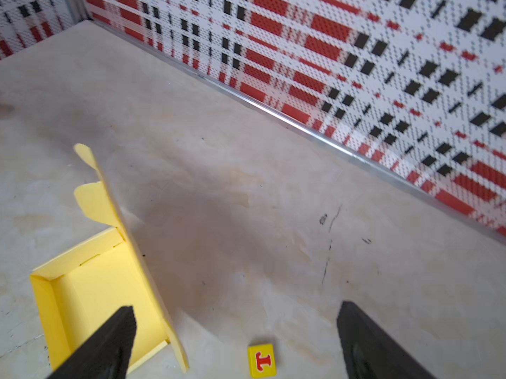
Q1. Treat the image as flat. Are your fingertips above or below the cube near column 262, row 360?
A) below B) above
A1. B

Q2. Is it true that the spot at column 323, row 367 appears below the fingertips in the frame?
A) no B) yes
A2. B

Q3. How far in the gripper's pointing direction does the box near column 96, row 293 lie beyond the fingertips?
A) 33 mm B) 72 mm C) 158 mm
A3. C

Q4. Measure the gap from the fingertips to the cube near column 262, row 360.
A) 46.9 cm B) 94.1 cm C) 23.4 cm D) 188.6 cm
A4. C

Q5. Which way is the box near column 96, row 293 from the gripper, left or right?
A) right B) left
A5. B

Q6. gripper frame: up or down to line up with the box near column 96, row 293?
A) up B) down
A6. B

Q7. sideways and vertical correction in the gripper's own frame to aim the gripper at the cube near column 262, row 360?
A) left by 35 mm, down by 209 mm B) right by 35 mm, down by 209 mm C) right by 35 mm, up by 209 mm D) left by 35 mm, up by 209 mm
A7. B

